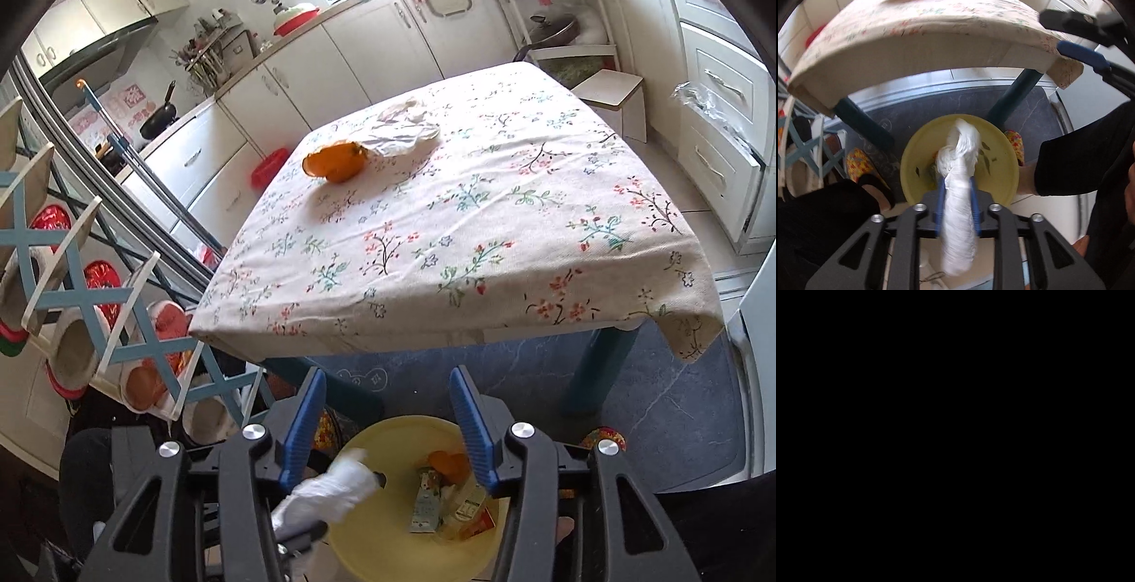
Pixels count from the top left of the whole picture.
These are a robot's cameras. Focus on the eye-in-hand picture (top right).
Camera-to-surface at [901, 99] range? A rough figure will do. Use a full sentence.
The estimated depth of the surface at [901, 99] from the camera is 544 mm.

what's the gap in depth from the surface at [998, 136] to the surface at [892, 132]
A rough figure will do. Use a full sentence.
Compared with the surface at [998, 136], the surface at [892, 132] is farther from the lens by 229 mm.

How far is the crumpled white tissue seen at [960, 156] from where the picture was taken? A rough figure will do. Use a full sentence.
In this image, the depth of the crumpled white tissue seen at [960, 156] is roughly 120 mm.

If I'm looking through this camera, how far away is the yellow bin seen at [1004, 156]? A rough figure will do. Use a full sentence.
Relative to the camera, the yellow bin seen at [1004, 156] sits at a depth of 287 mm.

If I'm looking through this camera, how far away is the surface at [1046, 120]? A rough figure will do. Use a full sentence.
Seen from the camera, the surface at [1046, 120] lies at a depth of 602 mm.

